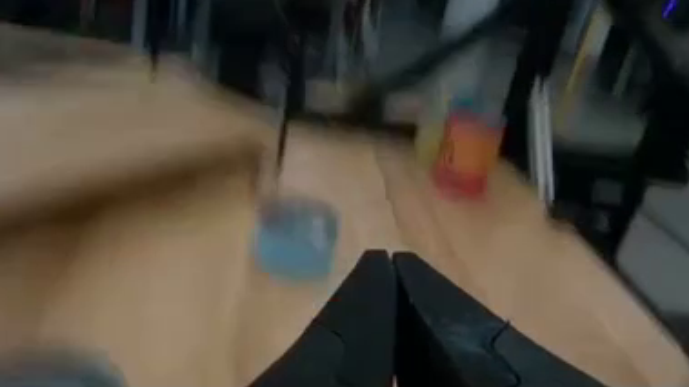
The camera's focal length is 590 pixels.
Find which of the surface at (339, 215) and the surface at (195, 317) lies farther from the camera. Tell me briefly.
The surface at (339, 215), I'd say.
How far away from the viewer does the surface at (439, 182) sit in meters? Tell me briefly.
It's about 0.639 m away.
The surface at (335, 333) or the surface at (66, 229), which one's closer? Tell me briefly.
The surface at (335, 333).
The surface at (44, 177) is how far from the camera in meters? Tell me briefly.
It's roughly 0.398 m from the lens.
i need the depth for the surface at (411, 200)
Measure in meters. Tell me briefly.
Around 0.596 m.
Q: distance between the surface at (195, 317) and the surface at (411, 200) in meters? Tell me briefly.
They're about 0.290 m apart.
The surface at (439, 182) to the surface at (66, 229), how far in meters? Tell me briefly.
0.374 m
